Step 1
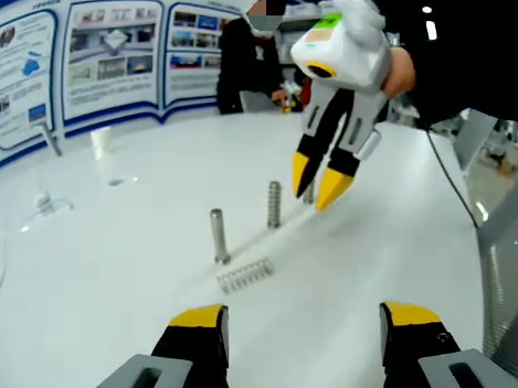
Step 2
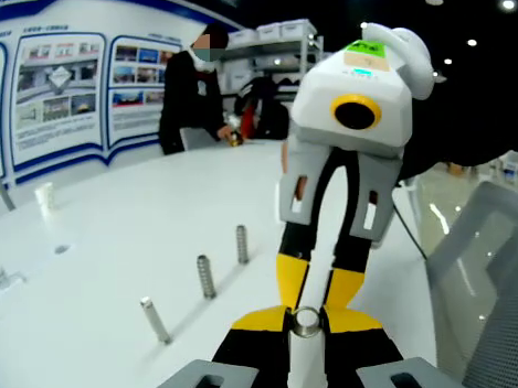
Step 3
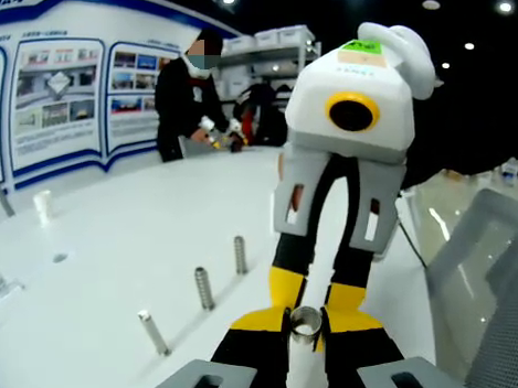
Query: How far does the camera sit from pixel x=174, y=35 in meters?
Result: About 2.158 m.
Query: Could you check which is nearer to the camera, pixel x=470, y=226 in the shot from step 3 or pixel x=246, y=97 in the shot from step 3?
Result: Pixel x=470, y=226 in the shot from step 3.
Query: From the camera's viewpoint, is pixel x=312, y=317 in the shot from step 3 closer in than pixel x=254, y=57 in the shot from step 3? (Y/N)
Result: Y.
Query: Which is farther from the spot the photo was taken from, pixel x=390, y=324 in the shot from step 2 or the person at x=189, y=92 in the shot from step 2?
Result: The person at x=189, y=92 in the shot from step 2.
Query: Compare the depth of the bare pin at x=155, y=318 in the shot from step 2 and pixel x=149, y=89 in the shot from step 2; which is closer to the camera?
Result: The bare pin at x=155, y=318 in the shot from step 2.
